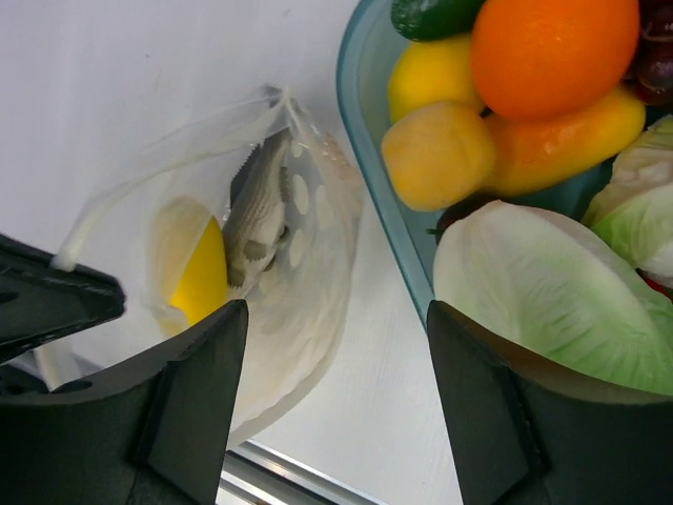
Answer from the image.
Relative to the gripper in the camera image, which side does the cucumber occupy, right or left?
Right
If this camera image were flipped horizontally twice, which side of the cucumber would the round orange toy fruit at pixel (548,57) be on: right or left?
Right
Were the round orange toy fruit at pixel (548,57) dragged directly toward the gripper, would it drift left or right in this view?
Left
